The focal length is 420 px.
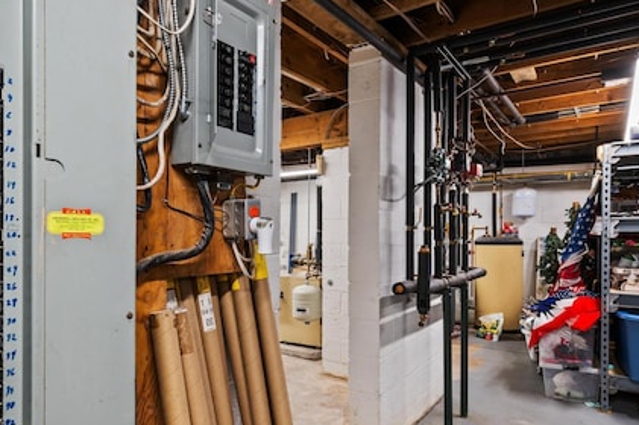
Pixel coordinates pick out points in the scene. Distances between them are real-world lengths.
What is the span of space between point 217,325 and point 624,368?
3.34 m

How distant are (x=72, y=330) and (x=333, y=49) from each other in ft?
8.10

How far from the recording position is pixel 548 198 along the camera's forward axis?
6401 millimetres

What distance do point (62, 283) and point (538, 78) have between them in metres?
3.76

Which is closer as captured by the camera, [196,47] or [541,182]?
[196,47]

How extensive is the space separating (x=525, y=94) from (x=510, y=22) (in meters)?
1.67

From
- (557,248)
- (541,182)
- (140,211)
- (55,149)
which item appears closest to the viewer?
(55,149)

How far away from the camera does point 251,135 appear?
114 cm

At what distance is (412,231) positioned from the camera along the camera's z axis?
8.62ft

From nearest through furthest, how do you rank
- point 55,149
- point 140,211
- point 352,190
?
1. point 55,149
2. point 140,211
3. point 352,190

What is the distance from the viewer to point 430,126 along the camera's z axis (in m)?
2.80

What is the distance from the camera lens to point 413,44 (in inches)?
107

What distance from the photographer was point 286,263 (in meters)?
6.26

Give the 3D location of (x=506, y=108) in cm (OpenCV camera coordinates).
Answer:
(165, -92, 399)

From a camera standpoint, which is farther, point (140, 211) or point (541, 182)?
point (541, 182)

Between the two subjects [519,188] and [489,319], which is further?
[519,188]

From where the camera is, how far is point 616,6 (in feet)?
7.29

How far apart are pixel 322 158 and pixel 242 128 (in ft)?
9.80

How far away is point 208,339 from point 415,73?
229 centimetres

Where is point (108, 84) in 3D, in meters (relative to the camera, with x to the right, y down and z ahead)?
(-0.42, -0.25, 0.83)

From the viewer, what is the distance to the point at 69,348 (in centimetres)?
74

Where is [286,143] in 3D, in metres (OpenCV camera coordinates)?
(-0.33, -0.64, 4.01)

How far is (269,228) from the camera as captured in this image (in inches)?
47.2
